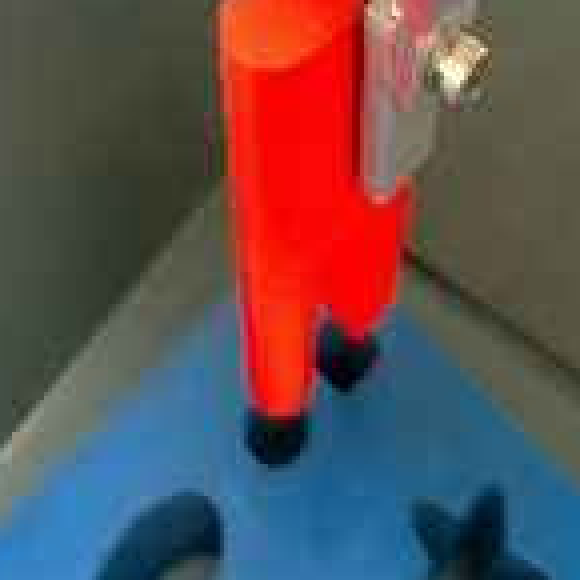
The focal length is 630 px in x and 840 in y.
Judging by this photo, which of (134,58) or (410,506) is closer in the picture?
(410,506)

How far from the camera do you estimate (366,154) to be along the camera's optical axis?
0.131m

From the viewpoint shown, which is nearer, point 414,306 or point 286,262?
point 286,262

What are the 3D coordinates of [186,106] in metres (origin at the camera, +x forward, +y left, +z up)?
(0.302, 0.050, 0.067)

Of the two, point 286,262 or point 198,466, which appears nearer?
point 286,262

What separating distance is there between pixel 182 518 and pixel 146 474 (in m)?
0.018

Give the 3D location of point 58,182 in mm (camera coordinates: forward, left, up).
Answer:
(260, 95, 34)

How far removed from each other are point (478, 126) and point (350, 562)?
0.534 ft

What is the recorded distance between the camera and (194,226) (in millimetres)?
320

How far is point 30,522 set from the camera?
204mm

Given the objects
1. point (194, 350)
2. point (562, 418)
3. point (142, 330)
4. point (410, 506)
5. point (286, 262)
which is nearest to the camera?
point (286, 262)

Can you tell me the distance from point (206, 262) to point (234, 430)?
0.107 m

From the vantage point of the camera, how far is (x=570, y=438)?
0.872 feet

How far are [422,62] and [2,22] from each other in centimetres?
17.7

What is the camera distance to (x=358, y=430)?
0.216 meters

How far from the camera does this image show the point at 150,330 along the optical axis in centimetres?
29.4

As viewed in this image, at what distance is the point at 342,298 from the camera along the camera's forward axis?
0.188 metres

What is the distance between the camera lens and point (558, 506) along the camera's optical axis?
20.3 centimetres

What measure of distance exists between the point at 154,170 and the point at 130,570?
0.458ft

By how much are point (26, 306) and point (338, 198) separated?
0.173 metres

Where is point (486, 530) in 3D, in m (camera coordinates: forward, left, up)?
(0.219, -0.069, -0.063)

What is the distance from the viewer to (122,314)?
11.71 inches

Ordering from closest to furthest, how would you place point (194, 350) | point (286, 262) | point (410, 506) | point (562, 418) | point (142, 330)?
point (286, 262), point (410, 506), point (194, 350), point (562, 418), point (142, 330)
